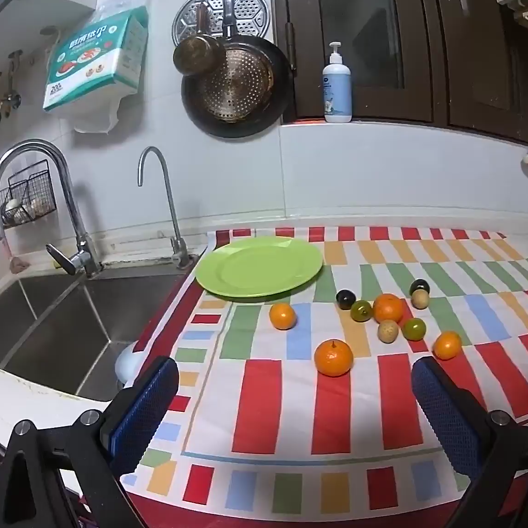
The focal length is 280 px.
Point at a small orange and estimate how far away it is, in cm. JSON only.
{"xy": [283, 317], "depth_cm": 34.3}
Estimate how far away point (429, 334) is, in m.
0.321
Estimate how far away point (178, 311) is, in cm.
39.9
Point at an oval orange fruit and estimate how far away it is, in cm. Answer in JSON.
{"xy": [388, 306], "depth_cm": 33.2}
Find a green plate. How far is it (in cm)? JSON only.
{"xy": [266, 265], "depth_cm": 50.4}
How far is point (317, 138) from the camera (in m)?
0.533
